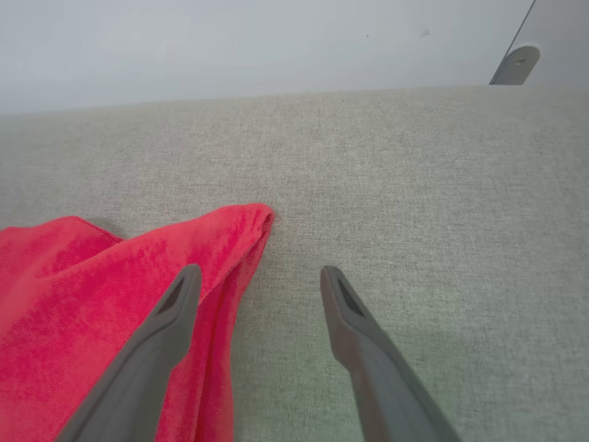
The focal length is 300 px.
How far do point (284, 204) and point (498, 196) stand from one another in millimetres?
131

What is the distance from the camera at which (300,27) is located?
380 millimetres

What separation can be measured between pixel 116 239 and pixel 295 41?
1.106 ft

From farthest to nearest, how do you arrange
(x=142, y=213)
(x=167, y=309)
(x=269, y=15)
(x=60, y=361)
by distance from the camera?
(x=269, y=15) → (x=142, y=213) → (x=60, y=361) → (x=167, y=309)

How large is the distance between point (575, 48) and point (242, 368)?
603mm

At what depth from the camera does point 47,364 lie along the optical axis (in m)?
0.145

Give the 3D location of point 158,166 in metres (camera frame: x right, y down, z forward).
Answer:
(-0.105, -0.042, 0.226)

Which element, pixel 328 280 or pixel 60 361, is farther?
pixel 60 361

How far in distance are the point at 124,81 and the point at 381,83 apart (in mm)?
371

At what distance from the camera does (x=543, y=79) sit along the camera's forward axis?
1.640 ft

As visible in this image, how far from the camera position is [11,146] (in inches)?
10.21

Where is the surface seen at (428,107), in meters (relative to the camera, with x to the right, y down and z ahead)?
(0.102, -0.087, 0.253)

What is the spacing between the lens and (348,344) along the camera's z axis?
83 millimetres

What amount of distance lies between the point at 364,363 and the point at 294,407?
87 millimetres

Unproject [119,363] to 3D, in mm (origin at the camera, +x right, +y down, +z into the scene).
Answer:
(-40, 33, 63)

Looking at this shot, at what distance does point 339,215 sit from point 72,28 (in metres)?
0.435

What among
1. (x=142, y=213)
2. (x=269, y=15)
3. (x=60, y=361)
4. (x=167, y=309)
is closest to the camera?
(x=167, y=309)

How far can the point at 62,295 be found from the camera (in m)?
0.148

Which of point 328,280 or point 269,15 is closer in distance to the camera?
point 328,280

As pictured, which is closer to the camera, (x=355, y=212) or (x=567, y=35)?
(x=355, y=212)

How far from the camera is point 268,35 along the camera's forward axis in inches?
15.27

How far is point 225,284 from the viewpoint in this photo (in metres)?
0.161

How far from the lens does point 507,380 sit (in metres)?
0.146
